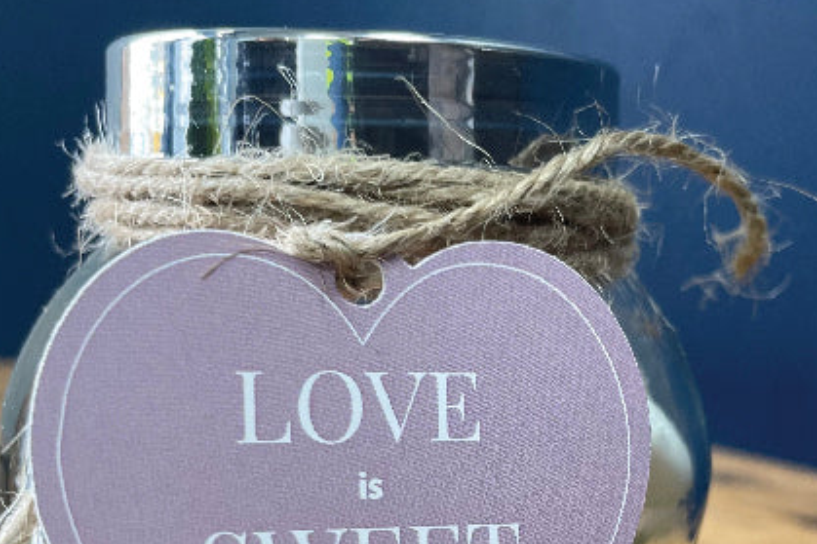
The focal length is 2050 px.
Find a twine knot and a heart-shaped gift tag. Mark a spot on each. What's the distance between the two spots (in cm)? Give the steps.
Twine knot: at (402, 205), depth: about 18.2 cm
Heart-shaped gift tag: at (342, 507), depth: about 18.2 cm
Offset in the image plane: about 2.7 cm
Depth offset = 18.2 - 18.2 = 0.0 cm
Total distance = sqrt(offset in the image plane^2 + depth offset^2) = sqrt(2.7^2 + 0.0^2) = 2.7 cm
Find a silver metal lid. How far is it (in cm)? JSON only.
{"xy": [348, 94], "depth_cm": 18.3}
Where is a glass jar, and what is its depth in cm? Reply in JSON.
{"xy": [379, 123], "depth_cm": 18.3}
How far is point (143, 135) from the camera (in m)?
0.191
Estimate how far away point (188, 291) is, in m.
0.177
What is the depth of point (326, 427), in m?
0.181
